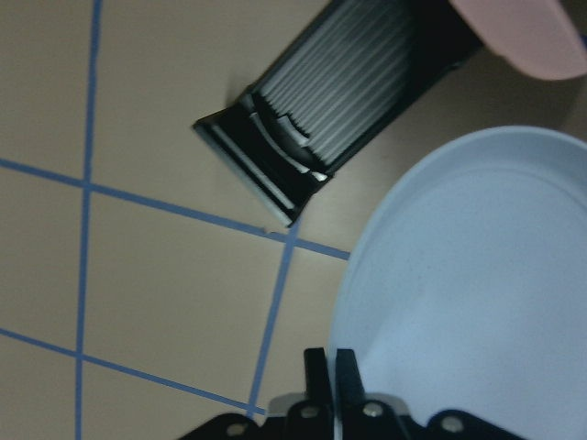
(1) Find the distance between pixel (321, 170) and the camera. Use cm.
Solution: 39.7
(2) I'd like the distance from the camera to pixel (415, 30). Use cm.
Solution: 34.2
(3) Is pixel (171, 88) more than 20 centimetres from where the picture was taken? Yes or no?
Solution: yes
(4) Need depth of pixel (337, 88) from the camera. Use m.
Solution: 0.369
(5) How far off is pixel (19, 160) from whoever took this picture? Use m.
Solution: 0.468
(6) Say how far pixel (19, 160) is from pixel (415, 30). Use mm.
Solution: 429
